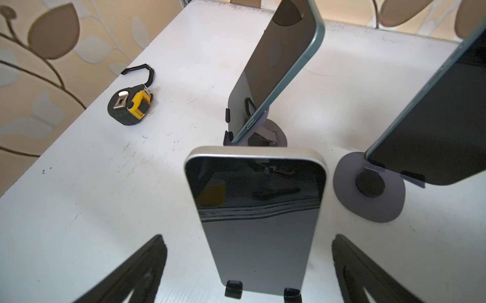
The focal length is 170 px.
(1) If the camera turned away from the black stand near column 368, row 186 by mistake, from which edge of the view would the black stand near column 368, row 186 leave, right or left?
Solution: right
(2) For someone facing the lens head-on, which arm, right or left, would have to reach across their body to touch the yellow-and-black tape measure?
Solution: left
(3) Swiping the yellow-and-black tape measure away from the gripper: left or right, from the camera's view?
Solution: left
